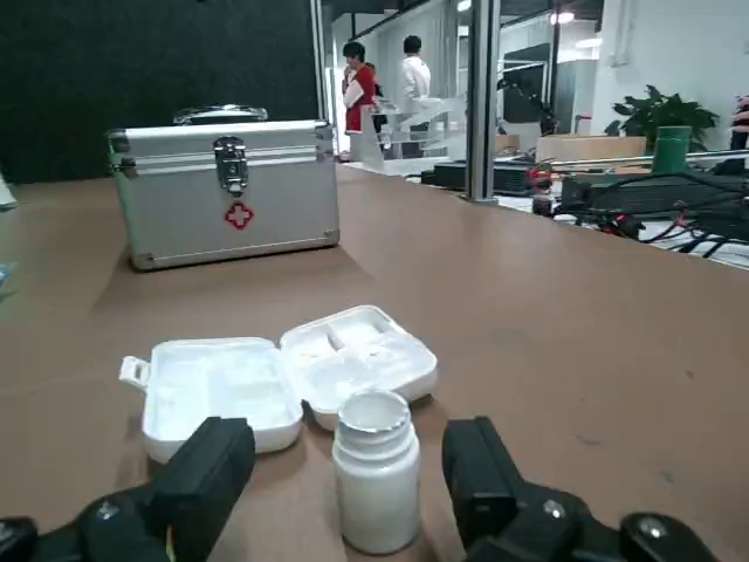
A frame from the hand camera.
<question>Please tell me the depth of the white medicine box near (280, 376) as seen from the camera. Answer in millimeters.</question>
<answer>270 mm.</answer>
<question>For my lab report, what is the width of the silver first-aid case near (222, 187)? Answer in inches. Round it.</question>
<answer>6 in.</answer>
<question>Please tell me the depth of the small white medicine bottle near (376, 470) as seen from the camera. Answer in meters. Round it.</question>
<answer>0.16 m.</answer>
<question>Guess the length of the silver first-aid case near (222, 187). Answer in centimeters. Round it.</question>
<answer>24 cm.</answer>
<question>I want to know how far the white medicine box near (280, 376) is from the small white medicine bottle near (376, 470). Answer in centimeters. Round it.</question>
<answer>13 cm.</answer>
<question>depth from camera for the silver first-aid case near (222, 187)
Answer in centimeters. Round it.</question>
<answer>52 cm.</answer>
